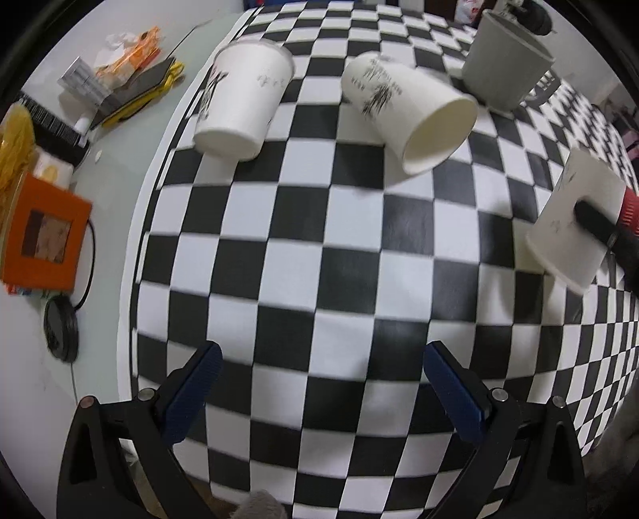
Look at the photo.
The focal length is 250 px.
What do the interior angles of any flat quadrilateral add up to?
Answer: They add up to 360 degrees.
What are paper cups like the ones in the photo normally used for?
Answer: They are normally used for holding drinks.
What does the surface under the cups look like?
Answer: It is a flat surface with a black and white checkered pattern.
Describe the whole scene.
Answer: Several pale cups, some of them paper cups with dark printed designs, are on a checkered surface. Two dark gripper fingers reach in from the bottom of the view. Off to the left, a pale side surface holds clutter that includes an orange box-like object and some yellow items.
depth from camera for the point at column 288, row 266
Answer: 6.6 inches
